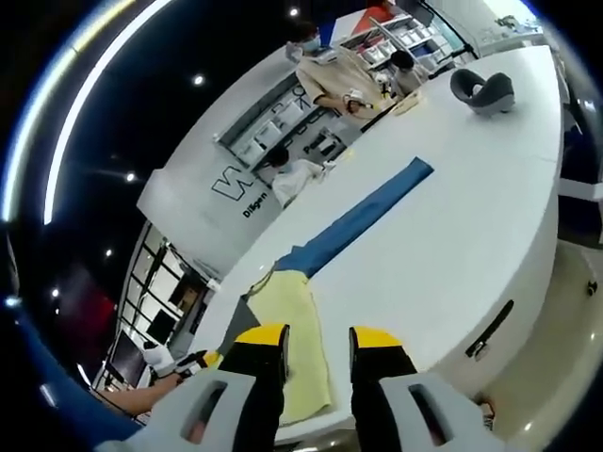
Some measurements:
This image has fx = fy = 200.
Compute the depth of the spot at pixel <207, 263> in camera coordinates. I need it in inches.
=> 110.1 in
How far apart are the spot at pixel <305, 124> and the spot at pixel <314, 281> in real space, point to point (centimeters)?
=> 281.7 cm
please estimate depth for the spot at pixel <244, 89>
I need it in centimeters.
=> 227.0 cm
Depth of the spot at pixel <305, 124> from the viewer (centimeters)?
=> 258.6 cm
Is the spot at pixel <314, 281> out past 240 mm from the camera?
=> Yes
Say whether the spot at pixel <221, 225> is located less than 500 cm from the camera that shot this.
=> Yes
